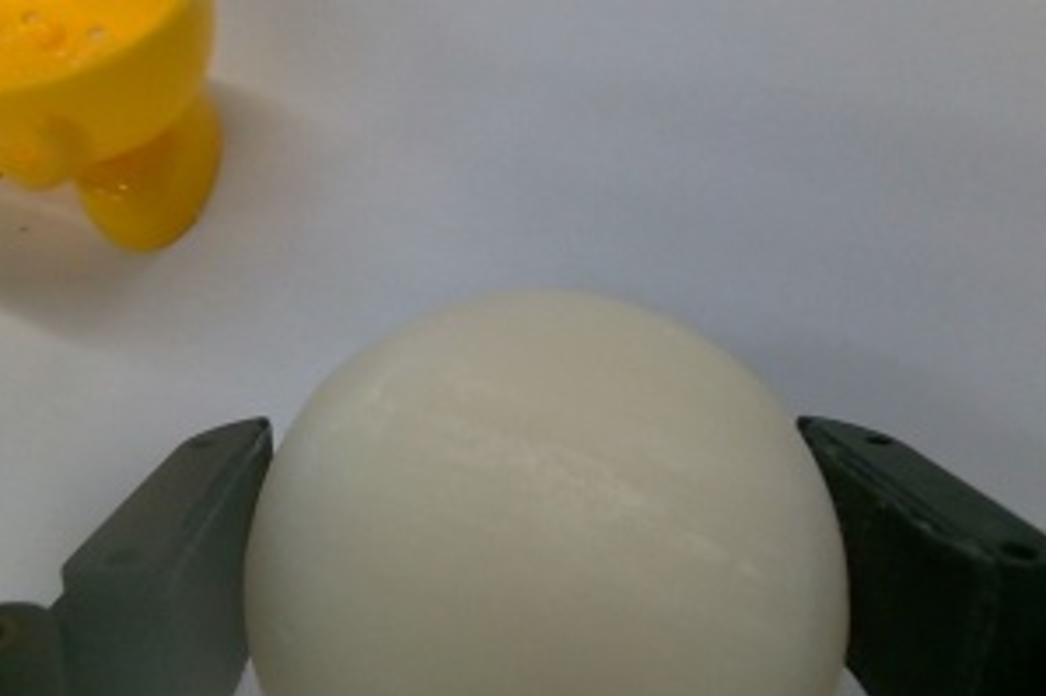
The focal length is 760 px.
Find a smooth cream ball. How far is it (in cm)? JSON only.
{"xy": [550, 568], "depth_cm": 6.8}
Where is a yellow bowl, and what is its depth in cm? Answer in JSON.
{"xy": [40, 92], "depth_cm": 12.8}
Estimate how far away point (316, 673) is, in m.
0.072
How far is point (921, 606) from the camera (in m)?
0.073
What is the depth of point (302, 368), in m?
0.163
